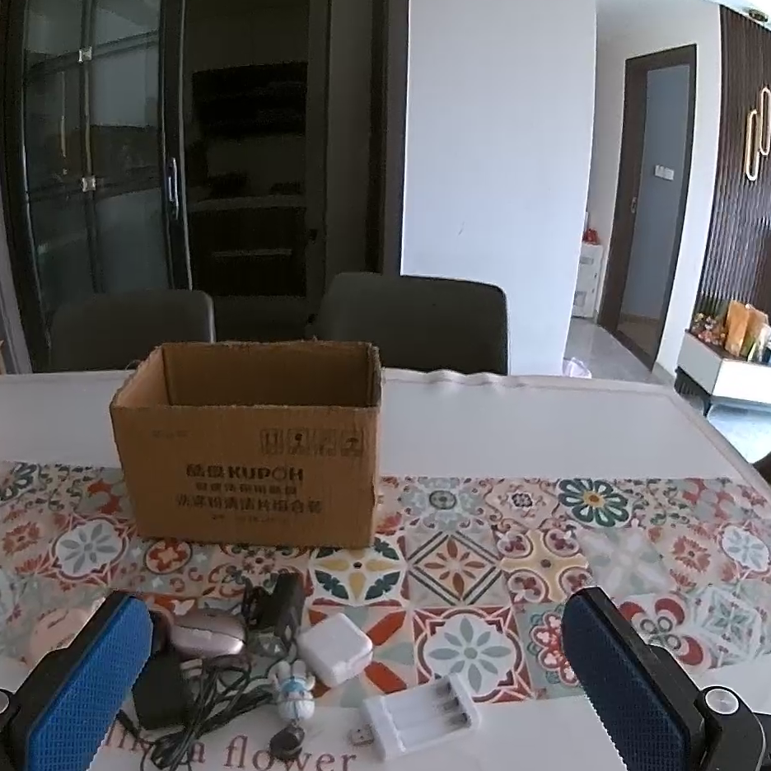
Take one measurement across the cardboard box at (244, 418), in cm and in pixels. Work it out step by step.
Real size ≈ 19.8 cm
Edge pixels: (241, 542), (247, 343)
Size in the image = √((247 - 241)² + (542 - 343)²) = 199 px
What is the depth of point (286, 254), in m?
2.378
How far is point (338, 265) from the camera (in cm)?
171.8
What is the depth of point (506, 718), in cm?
31.9
